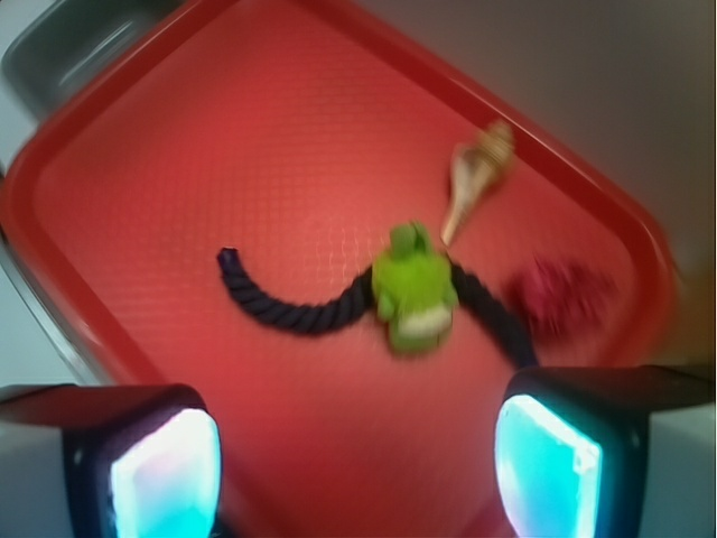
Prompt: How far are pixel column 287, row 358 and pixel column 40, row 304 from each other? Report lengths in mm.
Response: 164 mm

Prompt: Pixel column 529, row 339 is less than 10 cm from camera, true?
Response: nope

